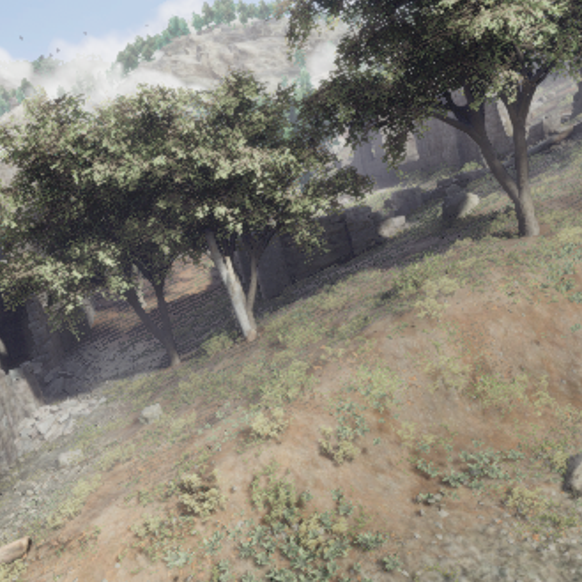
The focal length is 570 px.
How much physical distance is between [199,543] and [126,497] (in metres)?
2.10

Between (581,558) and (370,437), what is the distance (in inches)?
173

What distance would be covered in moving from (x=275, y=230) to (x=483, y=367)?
27.6 ft

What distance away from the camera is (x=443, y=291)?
1562 cm

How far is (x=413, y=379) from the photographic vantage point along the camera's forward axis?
44.8 feet

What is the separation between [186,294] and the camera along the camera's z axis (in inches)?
1354

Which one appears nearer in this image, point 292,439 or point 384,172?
point 292,439

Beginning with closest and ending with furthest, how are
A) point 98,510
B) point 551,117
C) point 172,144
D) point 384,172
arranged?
1. point 98,510
2. point 172,144
3. point 551,117
4. point 384,172

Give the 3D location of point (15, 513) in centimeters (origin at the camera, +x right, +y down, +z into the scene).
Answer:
(-646, 523, 1263)

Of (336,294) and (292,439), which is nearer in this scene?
(292,439)

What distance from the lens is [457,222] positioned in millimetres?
22760

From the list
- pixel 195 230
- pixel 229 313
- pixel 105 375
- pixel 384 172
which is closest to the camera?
pixel 195 230

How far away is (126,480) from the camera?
39.3ft

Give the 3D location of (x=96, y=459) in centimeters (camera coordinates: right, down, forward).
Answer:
(-507, 439, 1422)

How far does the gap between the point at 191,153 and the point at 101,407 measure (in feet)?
31.8

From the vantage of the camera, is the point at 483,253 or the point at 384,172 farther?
the point at 384,172

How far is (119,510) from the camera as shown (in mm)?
10872

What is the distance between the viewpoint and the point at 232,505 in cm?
1043

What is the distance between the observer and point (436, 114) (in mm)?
18502

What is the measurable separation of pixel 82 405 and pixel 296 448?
1150cm

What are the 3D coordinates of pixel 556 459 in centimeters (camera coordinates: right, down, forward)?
(553, 356, 1191)

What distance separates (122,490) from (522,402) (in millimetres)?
9332

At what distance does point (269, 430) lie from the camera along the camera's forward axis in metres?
11.6
